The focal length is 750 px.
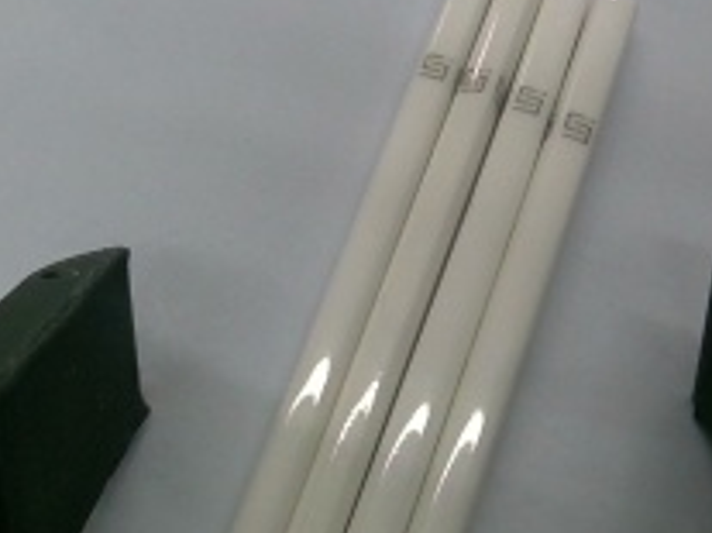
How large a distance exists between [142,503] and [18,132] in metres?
0.066

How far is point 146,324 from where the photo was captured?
0.109 m

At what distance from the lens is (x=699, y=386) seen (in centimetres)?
10.1

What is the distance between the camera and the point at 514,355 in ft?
0.332

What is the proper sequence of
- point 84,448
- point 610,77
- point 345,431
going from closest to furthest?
point 84,448 → point 345,431 → point 610,77

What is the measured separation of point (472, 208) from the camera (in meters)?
0.111

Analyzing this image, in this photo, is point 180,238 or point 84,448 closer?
point 84,448

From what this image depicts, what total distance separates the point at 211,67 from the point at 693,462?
0.321 feet

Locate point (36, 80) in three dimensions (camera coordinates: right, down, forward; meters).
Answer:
(-0.056, -0.032, 0.129)

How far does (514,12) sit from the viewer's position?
5.00 inches

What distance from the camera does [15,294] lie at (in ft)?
0.249

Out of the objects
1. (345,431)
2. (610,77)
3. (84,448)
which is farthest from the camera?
(610,77)

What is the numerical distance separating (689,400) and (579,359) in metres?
0.016

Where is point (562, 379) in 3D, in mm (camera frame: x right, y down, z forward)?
(29, 16, 106)

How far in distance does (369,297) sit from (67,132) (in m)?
0.059

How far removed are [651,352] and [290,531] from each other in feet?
0.185

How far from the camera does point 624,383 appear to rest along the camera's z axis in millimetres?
105

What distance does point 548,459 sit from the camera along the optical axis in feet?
0.331

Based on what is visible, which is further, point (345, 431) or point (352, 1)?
point (352, 1)

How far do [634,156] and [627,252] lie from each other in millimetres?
18

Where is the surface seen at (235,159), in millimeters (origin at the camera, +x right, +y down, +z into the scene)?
(-20, -17, 122)

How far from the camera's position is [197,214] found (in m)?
0.117

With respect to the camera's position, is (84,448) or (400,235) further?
(400,235)
